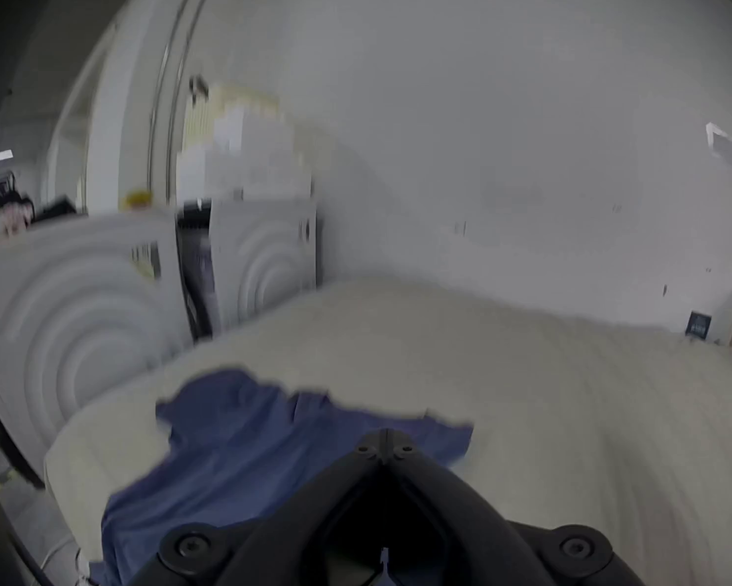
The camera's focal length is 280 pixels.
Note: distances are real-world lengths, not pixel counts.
A straight line from point column 149, row 331 to point column 602, row 477 would be 871 millimeters long.
Of point column 432, row 473 and point column 602, row 477, the camera is closer to point column 432, row 473.
In camera coordinates, point column 149, row 331 has a depth of 503 millimeters.
Point column 398, row 319 and point column 485, row 251 sit about 531 millimeters from each other.
From the camera's viewpoint, the closer of point column 398, row 319 and point column 474, row 257 is point column 398, row 319.
Along the camera's viewing axis, point column 306, row 273 is 1137 millimeters out.
